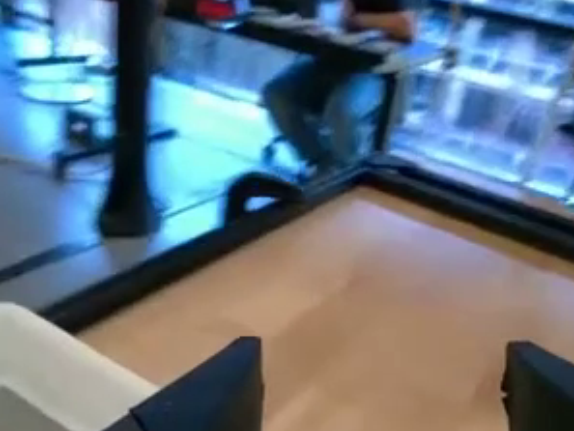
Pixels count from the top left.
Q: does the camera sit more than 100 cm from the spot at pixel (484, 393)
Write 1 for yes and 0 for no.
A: 0
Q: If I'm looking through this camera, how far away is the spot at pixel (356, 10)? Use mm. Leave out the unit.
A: 2611
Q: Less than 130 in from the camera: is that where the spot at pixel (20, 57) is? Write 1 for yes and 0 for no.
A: 0
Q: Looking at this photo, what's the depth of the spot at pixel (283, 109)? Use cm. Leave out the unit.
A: 290.6
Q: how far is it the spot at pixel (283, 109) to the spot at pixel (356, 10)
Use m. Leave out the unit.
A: 0.551
